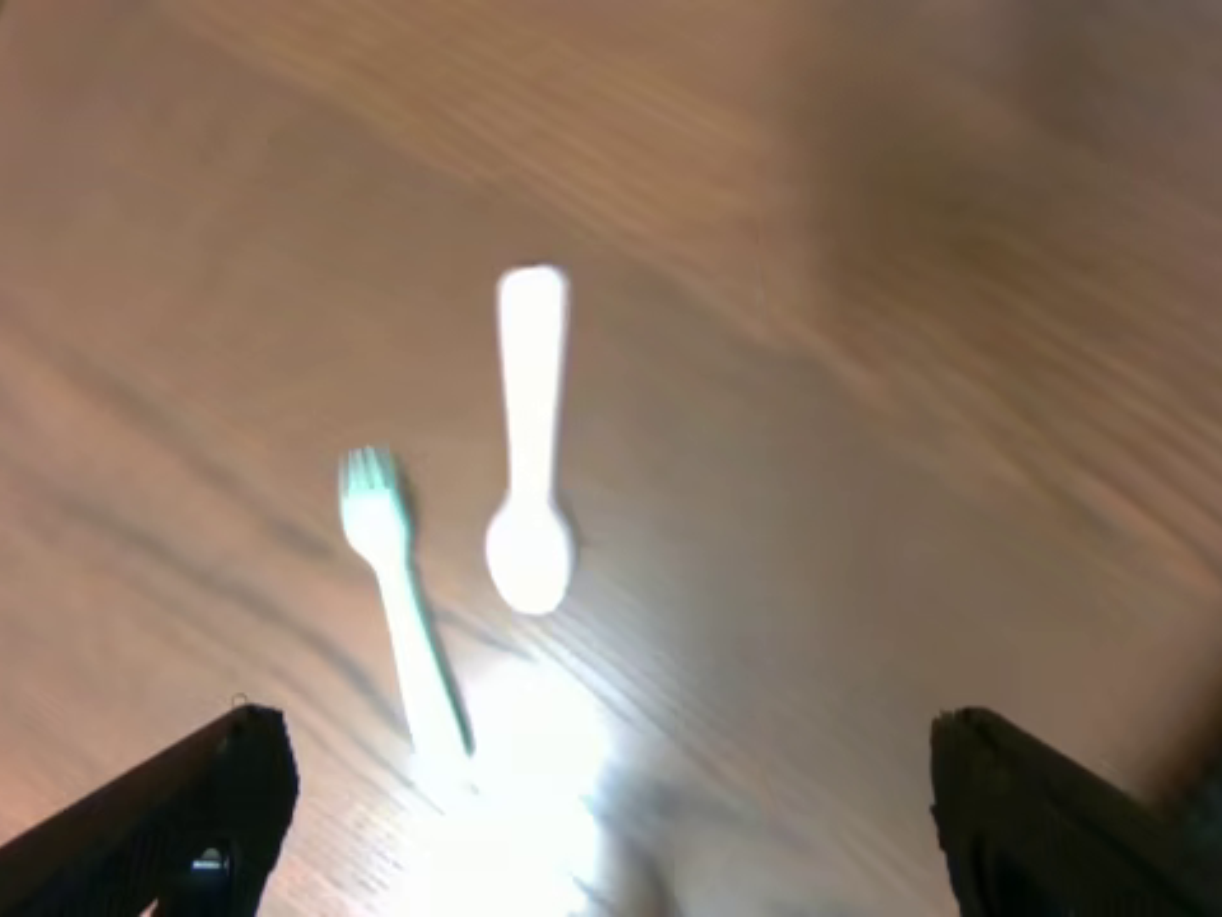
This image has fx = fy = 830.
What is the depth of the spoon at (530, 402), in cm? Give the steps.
Actual span ~ 16.2 cm
Endpoints: (530, 268), (530, 612)
Apparent span = 612 - 268 = 344 px
Depth = focal length * actual span / apparent span = 830 * 16.2 / 344 = 39.1 cm
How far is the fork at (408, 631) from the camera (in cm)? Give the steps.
Actual span ~ 15.7 cm
Endpoints: (357, 448), (445, 765)
Apparent span = sqrt((445 - 357)**2 + (765 - 448)**2) = 329 px
Depth = focal length * actual span / apparent span = 830 * 15.7 / 329 = 39.6 cm
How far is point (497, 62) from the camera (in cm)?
40.1
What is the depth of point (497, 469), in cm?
39.4
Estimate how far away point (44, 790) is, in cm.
42.8
